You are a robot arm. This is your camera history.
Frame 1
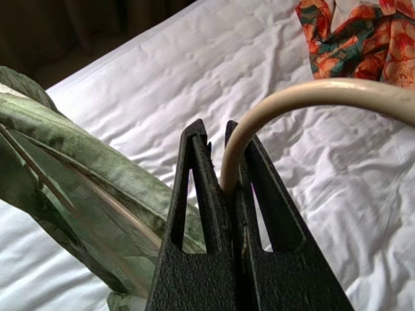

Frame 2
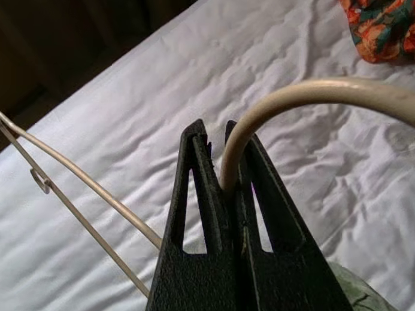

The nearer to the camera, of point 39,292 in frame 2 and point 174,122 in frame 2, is point 39,292 in frame 2.
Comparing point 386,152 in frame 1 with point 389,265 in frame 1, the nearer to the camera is point 389,265 in frame 1.
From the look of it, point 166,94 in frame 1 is 84.9 cm from the camera.
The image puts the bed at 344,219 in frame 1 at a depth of 71.7 cm.
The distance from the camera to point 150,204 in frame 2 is 68.1 cm.
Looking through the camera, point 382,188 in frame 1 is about 74.8 cm away.
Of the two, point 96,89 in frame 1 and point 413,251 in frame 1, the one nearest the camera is point 413,251 in frame 1.
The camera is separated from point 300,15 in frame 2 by 83.3 cm.
